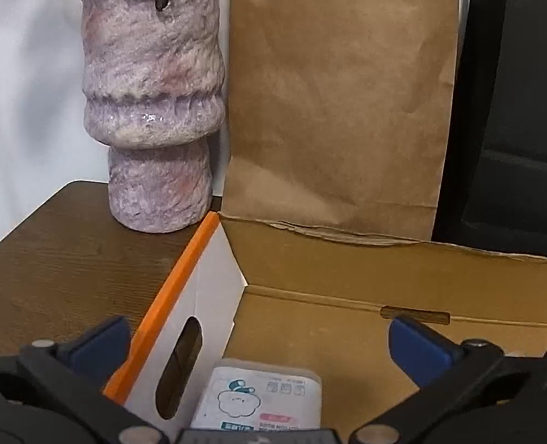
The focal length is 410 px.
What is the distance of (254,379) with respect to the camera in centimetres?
20.0

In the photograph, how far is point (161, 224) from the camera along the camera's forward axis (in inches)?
15.00

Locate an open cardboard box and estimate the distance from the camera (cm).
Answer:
(415, 268), 28.6 cm

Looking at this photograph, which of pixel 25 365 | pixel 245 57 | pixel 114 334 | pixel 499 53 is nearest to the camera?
pixel 25 365

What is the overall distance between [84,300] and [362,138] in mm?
270

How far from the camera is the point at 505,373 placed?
0.08m

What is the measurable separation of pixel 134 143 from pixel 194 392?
0.20m

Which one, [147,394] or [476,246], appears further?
[476,246]

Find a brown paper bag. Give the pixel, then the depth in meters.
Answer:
(339,95), 0.333 meters

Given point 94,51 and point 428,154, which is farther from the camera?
point 428,154

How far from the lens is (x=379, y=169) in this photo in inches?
13.73

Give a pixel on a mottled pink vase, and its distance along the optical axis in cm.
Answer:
[150,100], 30.6 cm

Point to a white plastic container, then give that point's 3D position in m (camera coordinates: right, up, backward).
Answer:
(259, 396), at (-0.007, -0.088, -0.191)

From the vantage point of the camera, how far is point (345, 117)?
0.34 metres

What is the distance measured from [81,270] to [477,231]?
0.35 m

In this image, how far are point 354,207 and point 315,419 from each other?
8.66 inches

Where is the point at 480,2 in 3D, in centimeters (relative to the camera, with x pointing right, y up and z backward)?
(18.0, 18.8, -27.9)

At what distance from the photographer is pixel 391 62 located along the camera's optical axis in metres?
0.31

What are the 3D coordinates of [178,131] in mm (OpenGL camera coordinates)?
(-79, 75, -323)

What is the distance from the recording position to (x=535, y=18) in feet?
0.75

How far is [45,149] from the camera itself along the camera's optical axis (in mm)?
499
